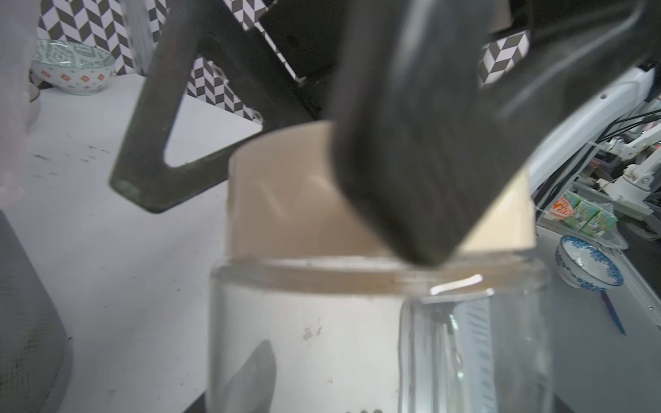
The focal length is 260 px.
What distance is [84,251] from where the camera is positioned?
1.044ft

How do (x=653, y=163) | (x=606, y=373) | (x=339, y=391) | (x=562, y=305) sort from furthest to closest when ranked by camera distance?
(x=653, y=163)
(x=562, y=305)
(x=606, y=373)
(x=339, y=391)

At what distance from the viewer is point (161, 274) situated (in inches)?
12.37

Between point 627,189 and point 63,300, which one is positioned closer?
point 63,300

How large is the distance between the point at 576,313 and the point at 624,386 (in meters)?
0.11

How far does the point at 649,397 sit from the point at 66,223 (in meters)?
0.80

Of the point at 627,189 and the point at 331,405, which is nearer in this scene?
the point at 331,405

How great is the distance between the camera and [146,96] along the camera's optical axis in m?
0.09

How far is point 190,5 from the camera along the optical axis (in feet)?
0.31

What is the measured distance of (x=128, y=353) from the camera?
0.25 metres

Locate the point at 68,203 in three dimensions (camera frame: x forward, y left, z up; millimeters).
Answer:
(362, 321, 4)

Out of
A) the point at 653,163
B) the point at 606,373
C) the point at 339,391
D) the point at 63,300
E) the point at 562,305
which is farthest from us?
the point at 653,163

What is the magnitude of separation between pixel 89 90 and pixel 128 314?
479 millimetres

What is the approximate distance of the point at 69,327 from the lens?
0.857ft

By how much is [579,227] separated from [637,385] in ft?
1.34

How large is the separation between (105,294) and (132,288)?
21mm

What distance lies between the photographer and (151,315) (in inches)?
11.06

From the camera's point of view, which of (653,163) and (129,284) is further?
(653,163)

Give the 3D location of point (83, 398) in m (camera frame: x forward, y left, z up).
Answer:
(0.227, 0.192, -0.141)

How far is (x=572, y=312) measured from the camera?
0.40m

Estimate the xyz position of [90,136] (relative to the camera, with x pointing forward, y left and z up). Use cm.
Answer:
(46.9, 38.2, 10.5)

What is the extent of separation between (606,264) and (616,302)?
0.08 metres

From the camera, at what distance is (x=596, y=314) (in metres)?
0.41
